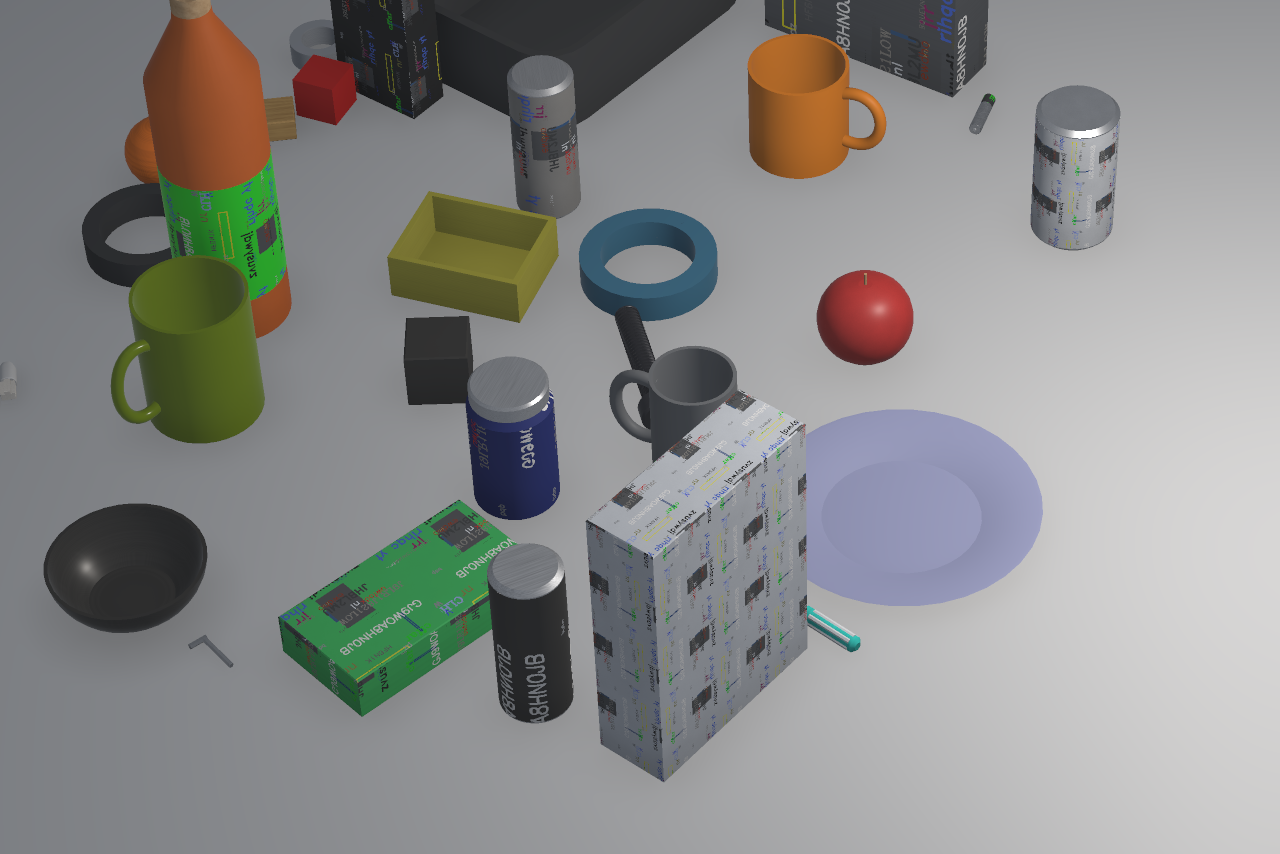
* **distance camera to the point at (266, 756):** 2.48 meters.
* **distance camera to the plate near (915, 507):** 2.63 meters.
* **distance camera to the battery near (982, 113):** 2.96 meters.
